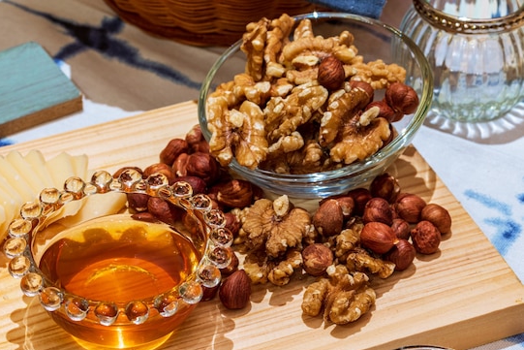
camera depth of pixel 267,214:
66.6 centimeters.
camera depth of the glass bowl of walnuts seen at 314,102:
66.4 centimeters.
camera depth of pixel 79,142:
74.4 centimeters.
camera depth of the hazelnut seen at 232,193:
68.2 centimeters.
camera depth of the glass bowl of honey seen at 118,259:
64.9 centimeters.
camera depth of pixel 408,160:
72.4 centimeters.
